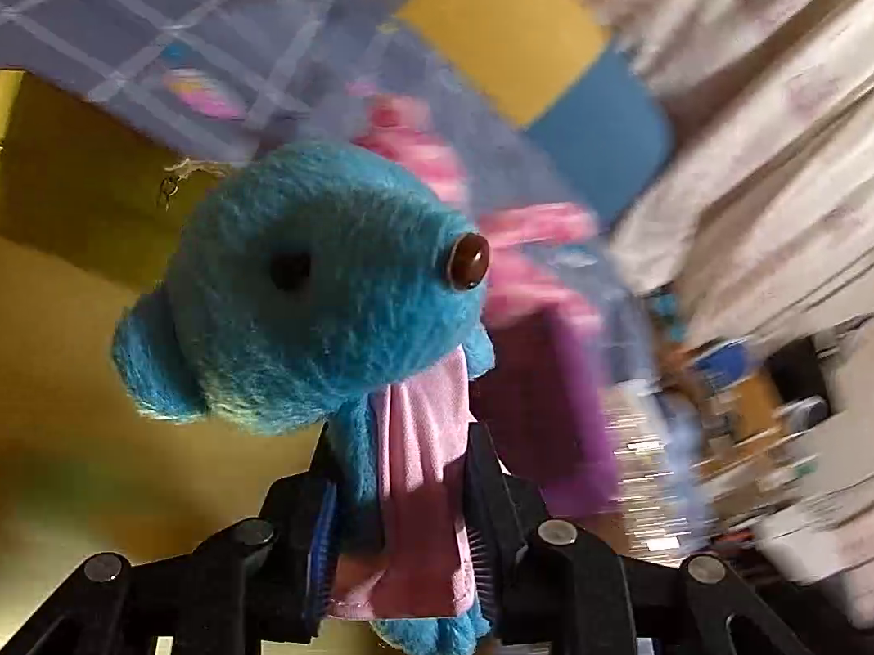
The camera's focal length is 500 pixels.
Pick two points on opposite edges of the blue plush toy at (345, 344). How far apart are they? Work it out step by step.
Real size ≈ 6.9 cm
Edge pixels: (182, 236), (459, 419)
Apparent size = √((459 - 182)² + (419 - 236)²) = 332 px
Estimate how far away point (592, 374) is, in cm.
26.0
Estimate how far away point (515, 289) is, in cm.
33.4
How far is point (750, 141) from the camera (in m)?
1.127
